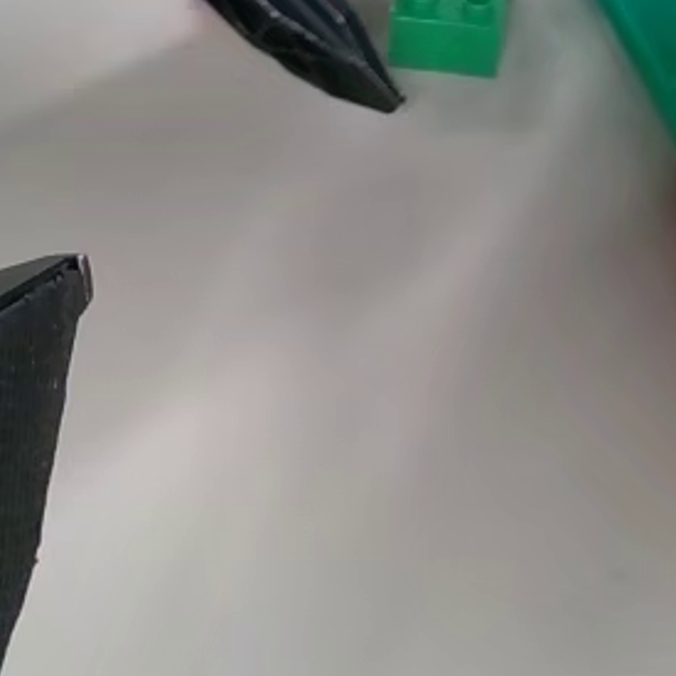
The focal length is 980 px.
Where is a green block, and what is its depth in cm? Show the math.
Pixel: (451, 11)
Opposite edges: (396, 5), (506, 18)
Span in pixels = sqrt((506 - 396)^2 + (18 - 5)^2) = 111 px
Physical span ≈ 3.1 cm
Distance = focal length * physical span / span in pixels = 980 * 3.1 / 111 = 27.4 cm
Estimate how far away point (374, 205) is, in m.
0.263
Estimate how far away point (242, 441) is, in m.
0.222
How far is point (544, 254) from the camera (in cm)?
25.2
